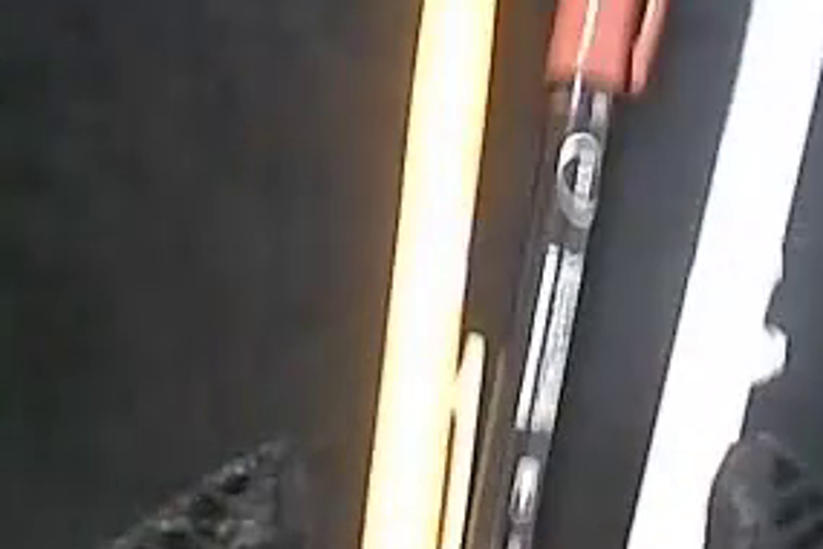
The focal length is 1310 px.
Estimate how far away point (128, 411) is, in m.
0.192
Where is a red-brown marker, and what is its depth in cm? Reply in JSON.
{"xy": [561, 221], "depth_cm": 19.8}
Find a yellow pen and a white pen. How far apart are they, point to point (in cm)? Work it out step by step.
Yellow pen: at (434, 261), depth ≈ 19.1 cm
White pen: at (729, 261), depth ≈ 20.1 cm
Difference in the image plane ≈ 4.5 cm
Depth difference = 20.1 - 19.1 = 1.0 cm
Distance = sqrt(difference in the image plane^2 + depth difference^2) = sqrt(4.5^2 + 1.0^2) = 4.6 cm
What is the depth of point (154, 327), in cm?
19.4
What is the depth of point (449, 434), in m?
0.193
